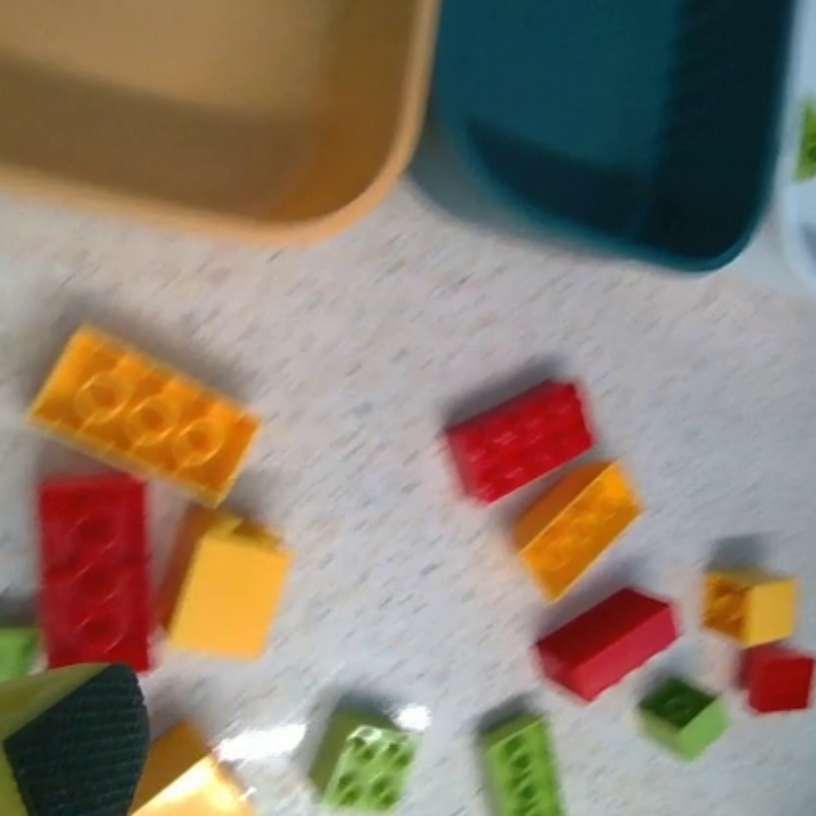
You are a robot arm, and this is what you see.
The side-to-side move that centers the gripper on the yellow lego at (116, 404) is 120 millimetres left.
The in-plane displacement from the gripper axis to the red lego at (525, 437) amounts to 10 millimetres right and 80 millimetres down.
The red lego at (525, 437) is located 233 millimetres from the end effector's fingertips.
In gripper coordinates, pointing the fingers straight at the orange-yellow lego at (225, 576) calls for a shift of 89 millimetres left and 85 millimetres down.
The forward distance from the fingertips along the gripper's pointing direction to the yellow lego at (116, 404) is 146 millimetres.
